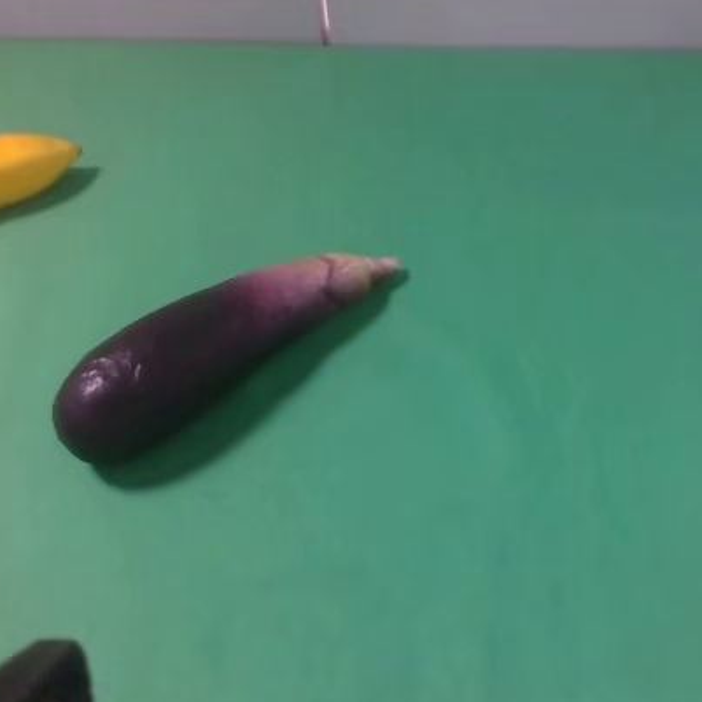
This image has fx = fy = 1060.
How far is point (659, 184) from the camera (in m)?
0.59
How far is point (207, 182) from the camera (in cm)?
57.5
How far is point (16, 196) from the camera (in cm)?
54.2
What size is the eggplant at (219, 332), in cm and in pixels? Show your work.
True size ≈ 15.1 cm
Endpoints: (60, 440), (338, 254)
Size in the image = √((338 − 60)² + (440 − 254)²) = 334 px
